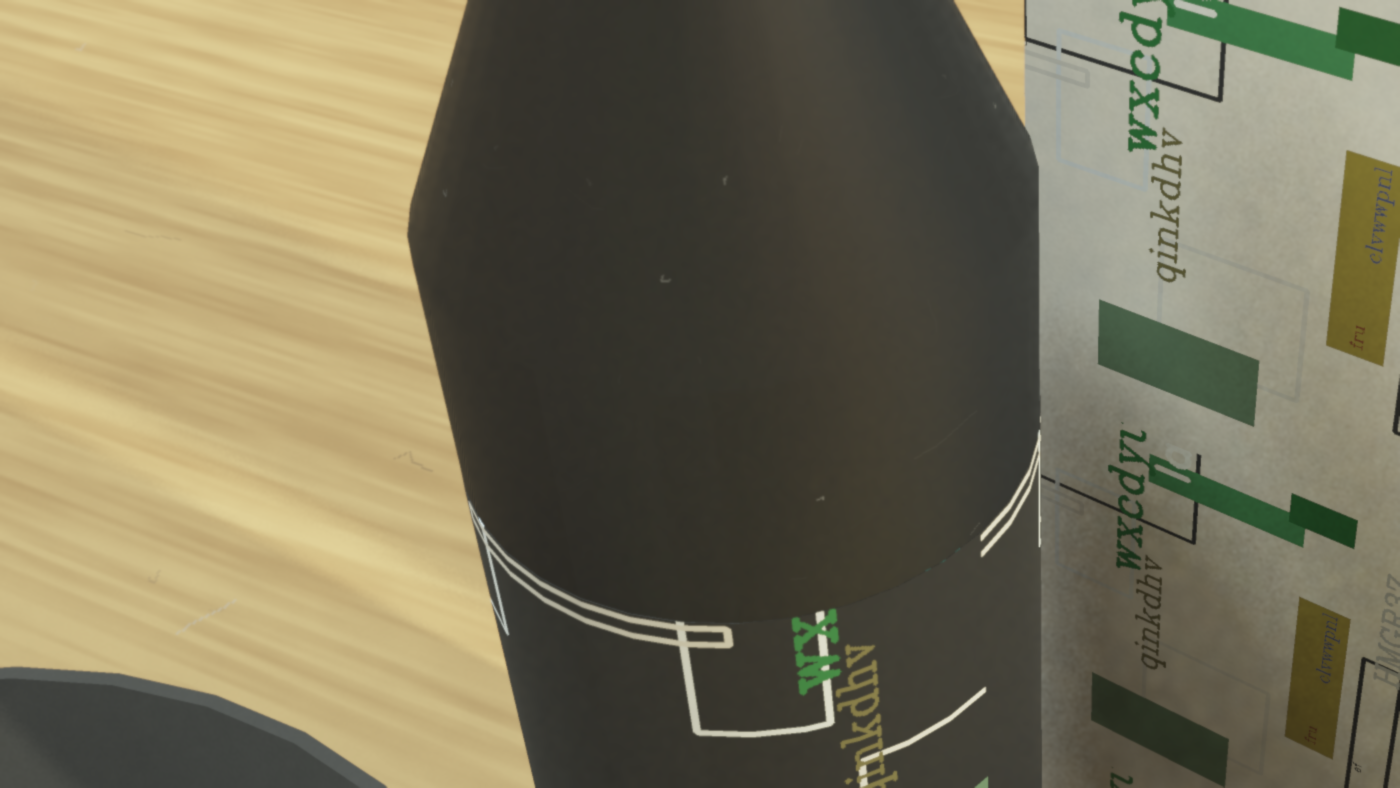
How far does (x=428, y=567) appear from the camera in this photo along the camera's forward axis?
487 millimetres

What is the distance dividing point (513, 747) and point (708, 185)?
239mm

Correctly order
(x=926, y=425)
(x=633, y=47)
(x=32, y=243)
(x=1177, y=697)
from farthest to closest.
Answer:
(x=32, y=243) → (x=1177, y=697) → (x=926, y=425) → (x=633, y=47)

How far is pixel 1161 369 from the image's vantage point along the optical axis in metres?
0.313

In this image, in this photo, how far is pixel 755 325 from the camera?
0.233 metres

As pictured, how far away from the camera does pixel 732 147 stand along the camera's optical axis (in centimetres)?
22.7

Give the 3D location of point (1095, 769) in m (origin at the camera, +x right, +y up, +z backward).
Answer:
(0.068, -0.065, -0.379)

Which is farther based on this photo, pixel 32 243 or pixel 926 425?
pixel 32 243

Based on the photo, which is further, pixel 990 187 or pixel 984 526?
pixel 984 526

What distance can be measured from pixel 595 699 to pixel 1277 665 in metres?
0.115

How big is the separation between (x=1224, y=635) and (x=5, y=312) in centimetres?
36.1

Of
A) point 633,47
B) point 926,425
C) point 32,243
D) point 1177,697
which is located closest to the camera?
point 633,47

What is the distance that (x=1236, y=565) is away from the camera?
32.6 centimetres

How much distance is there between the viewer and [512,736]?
1.467ft

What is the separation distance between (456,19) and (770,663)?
0.440 m

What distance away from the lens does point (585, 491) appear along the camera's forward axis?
250 mm

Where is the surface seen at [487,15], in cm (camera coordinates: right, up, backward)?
(-2.3, 4.1, -23.7)

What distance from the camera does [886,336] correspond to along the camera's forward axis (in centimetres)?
23.7

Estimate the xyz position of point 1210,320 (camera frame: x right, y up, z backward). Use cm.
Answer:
(7.0, 1.0, -30.1)

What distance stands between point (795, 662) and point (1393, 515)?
0.303ft

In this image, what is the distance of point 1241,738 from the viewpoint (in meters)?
0.348

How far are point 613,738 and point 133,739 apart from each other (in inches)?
6.30

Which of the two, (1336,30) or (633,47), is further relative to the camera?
(1336,30)
